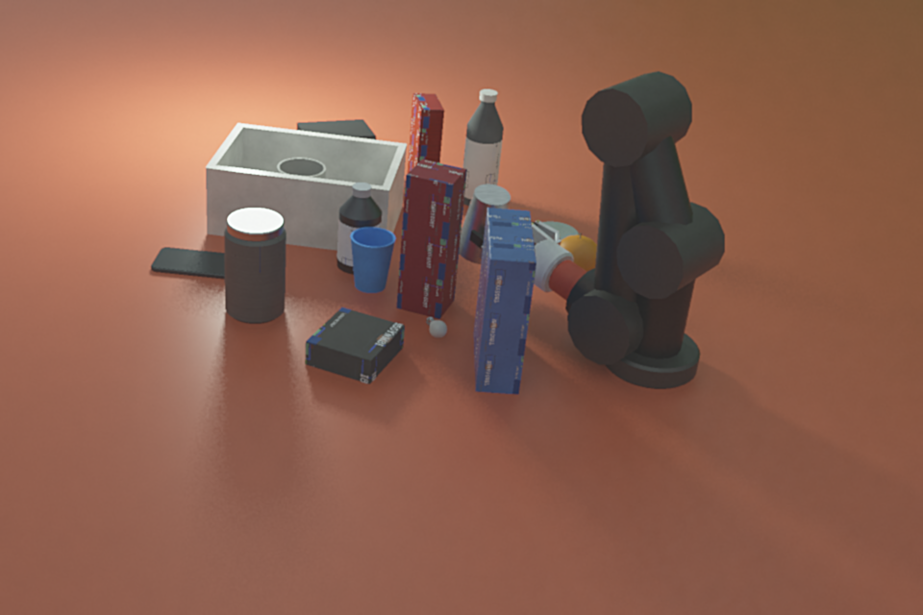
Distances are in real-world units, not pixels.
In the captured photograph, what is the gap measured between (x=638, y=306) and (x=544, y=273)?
0.526ft

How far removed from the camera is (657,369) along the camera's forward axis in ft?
5.60

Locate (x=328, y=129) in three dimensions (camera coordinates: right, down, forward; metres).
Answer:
(-0.242, -0.324, 2.200)

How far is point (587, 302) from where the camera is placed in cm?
171.7

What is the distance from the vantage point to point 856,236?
2.23 metres

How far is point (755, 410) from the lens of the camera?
5.575ft

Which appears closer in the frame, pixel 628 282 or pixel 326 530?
pixel 326 530

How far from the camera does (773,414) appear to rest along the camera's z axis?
1.70 m

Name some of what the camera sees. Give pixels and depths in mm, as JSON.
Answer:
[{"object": "box", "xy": [425, 129], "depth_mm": 2142}, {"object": "bottle", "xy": [483, 145], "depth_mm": 2137}]

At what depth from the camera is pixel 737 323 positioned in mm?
1912

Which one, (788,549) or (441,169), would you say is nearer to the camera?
(788,549)

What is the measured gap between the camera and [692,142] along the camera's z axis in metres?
2.58

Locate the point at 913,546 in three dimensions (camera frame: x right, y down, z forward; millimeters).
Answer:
(549, 290, 1471)

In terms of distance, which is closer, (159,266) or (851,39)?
(159,266)

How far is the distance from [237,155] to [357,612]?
3.427 ft

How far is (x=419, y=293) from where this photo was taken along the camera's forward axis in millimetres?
1831

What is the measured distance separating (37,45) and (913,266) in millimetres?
1926

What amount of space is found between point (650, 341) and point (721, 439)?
177mm
